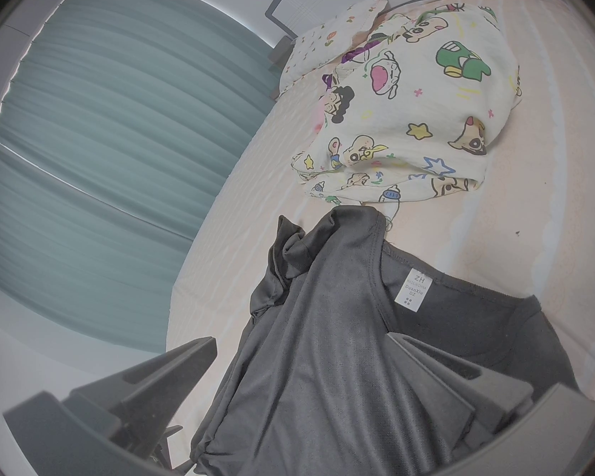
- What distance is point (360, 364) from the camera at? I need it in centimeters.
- Approx. 13.7 centimeters.
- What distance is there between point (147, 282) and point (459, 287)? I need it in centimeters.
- Approx. 200.2 centimeters.
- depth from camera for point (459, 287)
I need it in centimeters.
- Approx. 11.1 centimeters.
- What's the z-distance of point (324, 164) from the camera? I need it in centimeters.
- Approx. 24.0 centimeters.
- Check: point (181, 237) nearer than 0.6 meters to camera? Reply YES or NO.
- NO.
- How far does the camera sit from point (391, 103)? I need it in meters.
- Approx. 0.137 meters.
